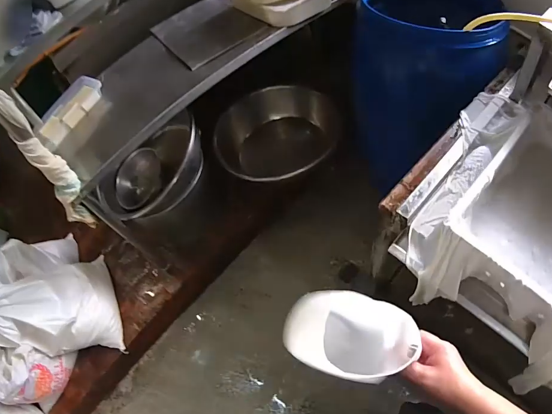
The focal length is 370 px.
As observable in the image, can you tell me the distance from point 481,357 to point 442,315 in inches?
11.57

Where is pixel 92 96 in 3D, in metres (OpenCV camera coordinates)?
(-0.683, -0.416, 1.197)

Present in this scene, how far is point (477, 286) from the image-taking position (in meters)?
0.658

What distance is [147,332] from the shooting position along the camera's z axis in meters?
1.546

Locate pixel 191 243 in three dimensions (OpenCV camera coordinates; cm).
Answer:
(-38.1, 15.6, 161.5)

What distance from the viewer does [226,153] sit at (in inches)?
66.84

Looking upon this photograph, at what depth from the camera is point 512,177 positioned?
0.720 m

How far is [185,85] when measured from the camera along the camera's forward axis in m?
1.133

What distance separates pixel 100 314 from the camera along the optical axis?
4.752 feet

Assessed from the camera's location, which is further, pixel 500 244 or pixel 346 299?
pixel 500 244

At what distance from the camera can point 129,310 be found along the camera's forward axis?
61.47 inches

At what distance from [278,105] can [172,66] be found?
65.5 cm

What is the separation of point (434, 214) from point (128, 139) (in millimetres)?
894

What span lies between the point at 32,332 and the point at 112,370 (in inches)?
18.14

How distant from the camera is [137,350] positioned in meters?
1.556

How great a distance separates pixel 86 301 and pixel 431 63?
1.592m

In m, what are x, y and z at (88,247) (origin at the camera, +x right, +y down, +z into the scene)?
(-1.009, 0.178, 1.782)

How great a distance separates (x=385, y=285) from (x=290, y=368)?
0.535 m

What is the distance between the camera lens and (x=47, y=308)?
1236 millimetres
